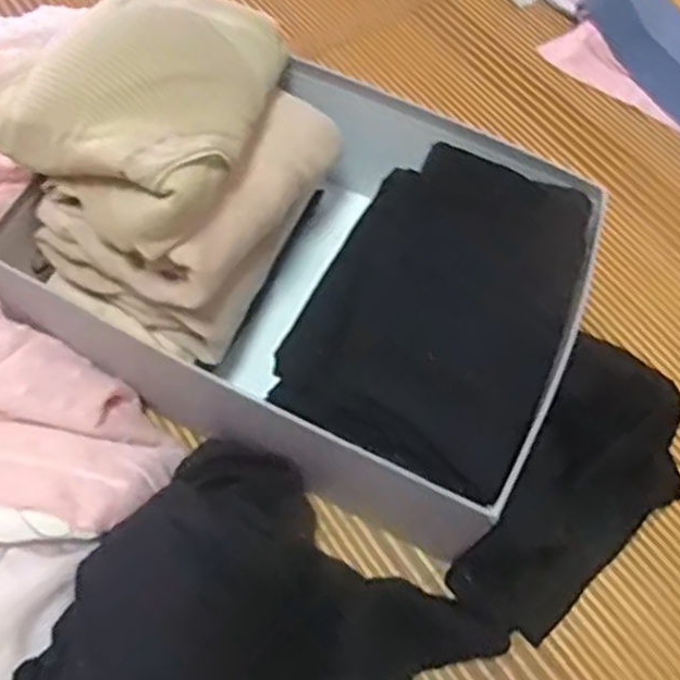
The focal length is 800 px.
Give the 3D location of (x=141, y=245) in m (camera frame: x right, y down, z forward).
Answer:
(-0.107, -0.052, 0.432)

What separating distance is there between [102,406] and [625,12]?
566mm

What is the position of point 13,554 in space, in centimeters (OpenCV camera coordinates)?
(-17.0, 10.9, 43.7)

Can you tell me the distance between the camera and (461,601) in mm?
485

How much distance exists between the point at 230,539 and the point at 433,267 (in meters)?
0.18

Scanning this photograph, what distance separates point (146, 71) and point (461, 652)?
0.37 m

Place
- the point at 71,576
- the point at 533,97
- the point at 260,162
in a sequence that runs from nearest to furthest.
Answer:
the point at 71,576, the point at 260,162, the point at 533,97

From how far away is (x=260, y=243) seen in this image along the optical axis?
49.9 centimetres

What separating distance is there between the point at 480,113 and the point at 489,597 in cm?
41.1

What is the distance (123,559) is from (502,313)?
24.1 cm

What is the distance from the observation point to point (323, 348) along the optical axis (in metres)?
0.46

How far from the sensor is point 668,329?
0.61 m

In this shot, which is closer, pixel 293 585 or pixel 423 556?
pixel 293 585

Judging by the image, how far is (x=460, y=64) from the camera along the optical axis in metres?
0.70

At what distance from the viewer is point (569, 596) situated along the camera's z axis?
49.6 cm

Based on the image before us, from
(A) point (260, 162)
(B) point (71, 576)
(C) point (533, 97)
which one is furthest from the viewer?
(C) point (533, 97)

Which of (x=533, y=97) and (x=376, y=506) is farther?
(x=533, y=97)

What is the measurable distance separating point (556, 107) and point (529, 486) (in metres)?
0.37

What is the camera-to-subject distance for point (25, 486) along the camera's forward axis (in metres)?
0.44

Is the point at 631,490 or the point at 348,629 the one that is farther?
the point at 631,490

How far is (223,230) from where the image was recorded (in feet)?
1.51

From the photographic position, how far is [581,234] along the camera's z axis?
47.3 cm

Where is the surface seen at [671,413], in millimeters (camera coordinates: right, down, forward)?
(219, 47, 541)
